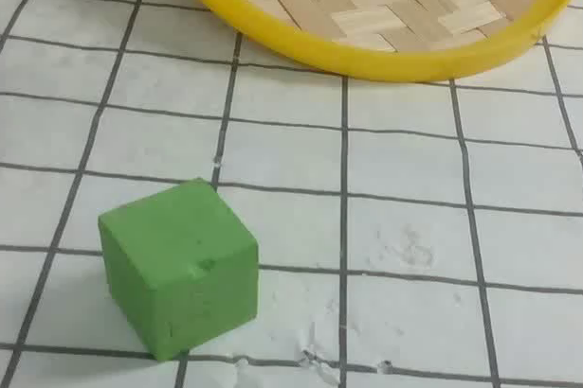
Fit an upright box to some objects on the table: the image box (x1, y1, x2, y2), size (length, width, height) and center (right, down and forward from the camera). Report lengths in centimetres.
- green cube: [99, 179, 258, 361], [3.6, 3.3, 3.7], [-3.4, 2.6, 25.6] cm

